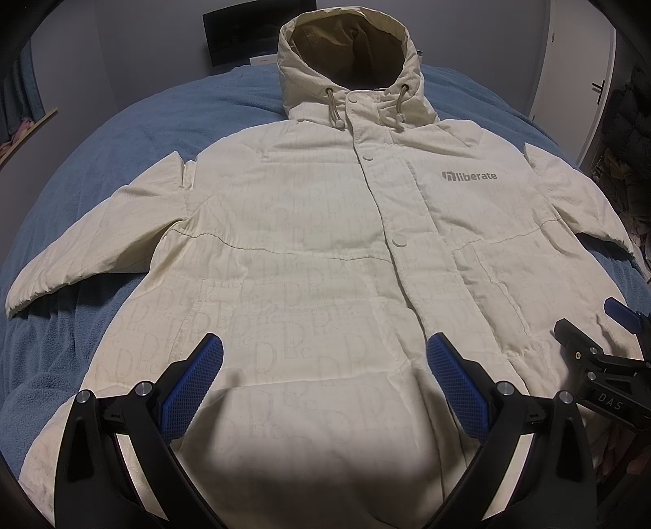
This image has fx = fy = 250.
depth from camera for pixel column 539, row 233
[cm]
23.2 cm
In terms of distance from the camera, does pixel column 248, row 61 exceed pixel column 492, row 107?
yes
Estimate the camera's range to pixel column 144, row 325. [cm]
15.4 cm
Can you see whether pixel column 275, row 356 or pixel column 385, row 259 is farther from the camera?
pixel column 385, row 259
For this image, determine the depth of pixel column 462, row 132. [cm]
33.6 cm
